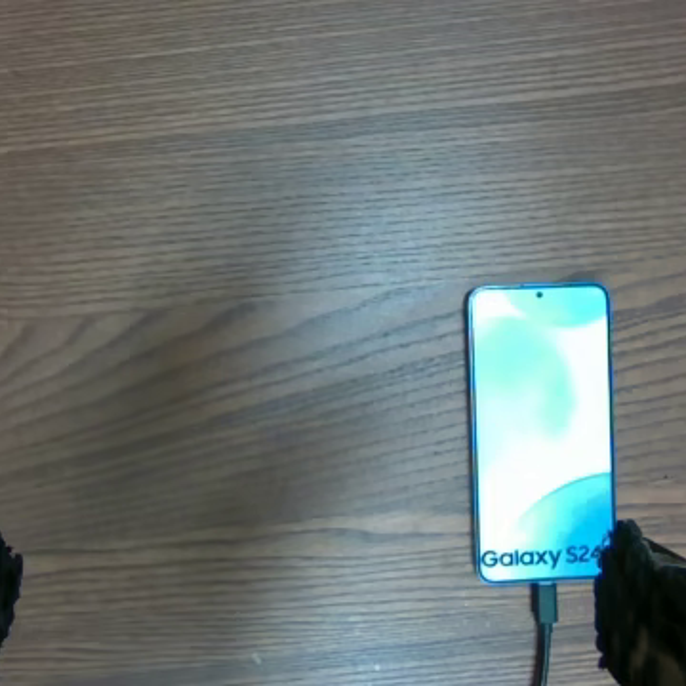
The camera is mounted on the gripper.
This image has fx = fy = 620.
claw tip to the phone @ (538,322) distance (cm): 26.2
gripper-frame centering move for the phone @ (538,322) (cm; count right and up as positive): [11.8, -6.1]
